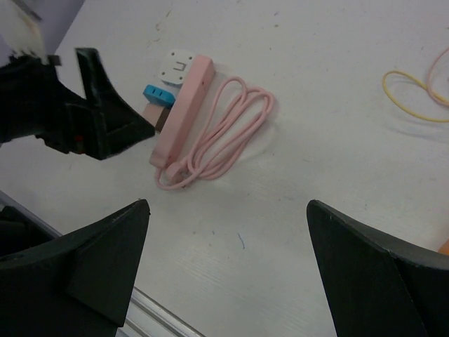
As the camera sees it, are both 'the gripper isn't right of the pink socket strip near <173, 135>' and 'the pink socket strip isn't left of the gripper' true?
No.
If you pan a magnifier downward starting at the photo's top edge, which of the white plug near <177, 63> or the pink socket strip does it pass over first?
The white plug.
